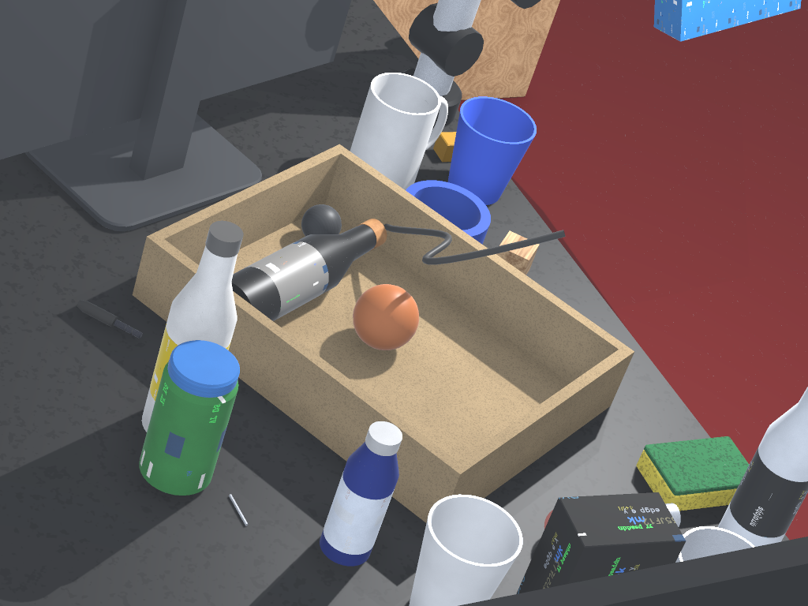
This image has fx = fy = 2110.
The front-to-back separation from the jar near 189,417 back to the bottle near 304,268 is 0.3 m.
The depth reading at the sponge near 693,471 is 2.1 m.
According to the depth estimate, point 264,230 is 2.2 m from the camera.
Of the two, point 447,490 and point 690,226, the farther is point 690,226.
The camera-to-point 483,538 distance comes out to 1.9 m.
